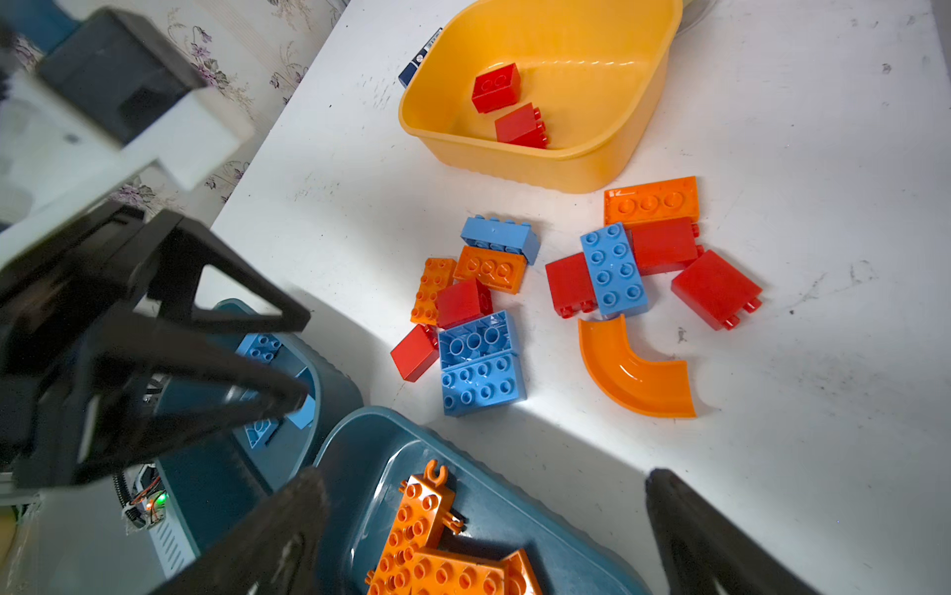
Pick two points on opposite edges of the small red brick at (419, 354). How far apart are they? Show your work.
Real size ≈ 3.5 cm
Edges: (403, 339), (431, 365)
Apparent size = √((431 − 403)² + (365 − 339)²) = 38 px
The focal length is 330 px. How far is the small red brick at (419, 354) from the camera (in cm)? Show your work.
Depth = focal length × real size / apparent size = 330 × 3.5 / 38 = 30.4 cm
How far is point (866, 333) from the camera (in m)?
0.19
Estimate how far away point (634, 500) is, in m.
0.21
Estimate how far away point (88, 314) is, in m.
0.13
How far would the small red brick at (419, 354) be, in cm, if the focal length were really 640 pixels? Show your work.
Depth = focal length × real size / apparent size = 640 × 3.5 / 38 = 58.9 cm
